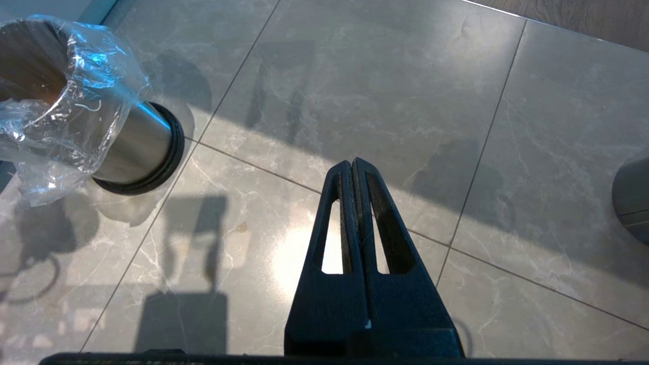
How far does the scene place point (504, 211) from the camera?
644 mm

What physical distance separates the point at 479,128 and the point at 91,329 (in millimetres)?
889

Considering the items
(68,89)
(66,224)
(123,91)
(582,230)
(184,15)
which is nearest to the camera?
(68,89)

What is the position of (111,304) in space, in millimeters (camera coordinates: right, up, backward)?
(-430, -238, -647)

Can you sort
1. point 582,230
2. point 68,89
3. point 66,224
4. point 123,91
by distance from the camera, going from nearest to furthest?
point 68,89 < point 123,91 < point 582,230 < point 66,224

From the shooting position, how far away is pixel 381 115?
0.716 meters

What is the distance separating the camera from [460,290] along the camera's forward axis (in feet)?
2.006

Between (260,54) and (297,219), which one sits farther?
(260,54)

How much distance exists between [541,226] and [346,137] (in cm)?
42.6

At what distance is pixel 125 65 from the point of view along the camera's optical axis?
0.531 meters

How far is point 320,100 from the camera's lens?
0.734 m

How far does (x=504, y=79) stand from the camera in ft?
2.353

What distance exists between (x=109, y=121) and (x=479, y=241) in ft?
2.224

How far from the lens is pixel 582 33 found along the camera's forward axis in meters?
0.735

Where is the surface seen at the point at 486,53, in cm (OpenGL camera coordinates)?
(36.5, 30.0, -73.7)

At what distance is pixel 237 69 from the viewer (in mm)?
766

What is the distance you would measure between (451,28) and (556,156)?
37.2 centimetres

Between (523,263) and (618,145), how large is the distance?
0.331 m

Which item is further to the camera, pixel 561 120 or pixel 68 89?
pixel 561 120

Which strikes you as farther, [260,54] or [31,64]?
[260,54]

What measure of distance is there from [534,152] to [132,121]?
786 mm

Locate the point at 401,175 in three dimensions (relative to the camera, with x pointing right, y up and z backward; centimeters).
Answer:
(15.5, 2.1, -67.7)

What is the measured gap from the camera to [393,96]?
28.58 inches
